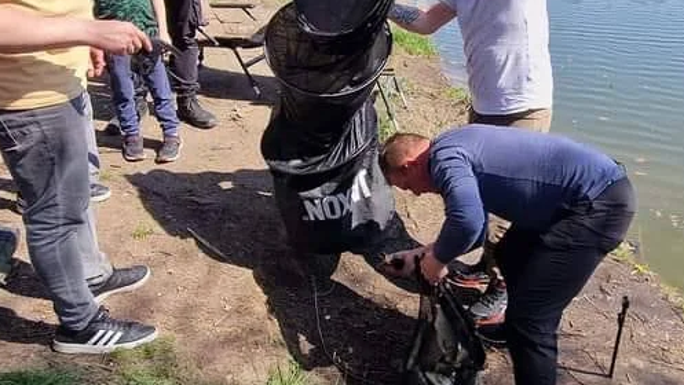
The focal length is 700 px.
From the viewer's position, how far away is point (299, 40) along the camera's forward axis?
114 inches

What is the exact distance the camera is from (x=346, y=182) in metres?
3.11

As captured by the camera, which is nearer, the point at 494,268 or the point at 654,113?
the point at 494,268

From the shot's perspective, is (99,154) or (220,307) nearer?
(220,307)

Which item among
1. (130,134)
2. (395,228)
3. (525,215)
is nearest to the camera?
(525,215)

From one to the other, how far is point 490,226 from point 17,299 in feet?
8.95

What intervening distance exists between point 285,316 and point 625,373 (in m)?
1.59

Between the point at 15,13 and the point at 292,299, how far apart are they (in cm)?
174

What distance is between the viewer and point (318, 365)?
300 centimetres

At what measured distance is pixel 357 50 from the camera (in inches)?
113

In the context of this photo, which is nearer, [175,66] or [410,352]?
[410,352]

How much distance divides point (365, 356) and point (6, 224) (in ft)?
6.19

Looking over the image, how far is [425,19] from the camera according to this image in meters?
3.52

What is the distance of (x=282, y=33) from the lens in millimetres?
2974

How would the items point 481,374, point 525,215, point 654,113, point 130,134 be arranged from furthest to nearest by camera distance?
point 654,113, point 130,134, point 481,374, point 525,215

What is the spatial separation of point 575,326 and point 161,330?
199cm

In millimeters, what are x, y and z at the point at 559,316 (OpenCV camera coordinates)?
(759, 431, 2394)

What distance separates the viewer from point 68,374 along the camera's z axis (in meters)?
2.68

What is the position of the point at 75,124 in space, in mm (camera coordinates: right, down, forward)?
(-870, -234, 2461)

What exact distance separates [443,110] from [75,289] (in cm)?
457

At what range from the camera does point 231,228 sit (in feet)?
12.4

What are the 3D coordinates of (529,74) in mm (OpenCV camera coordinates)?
(872, -546, 3144)

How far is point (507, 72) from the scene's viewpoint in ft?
10.3
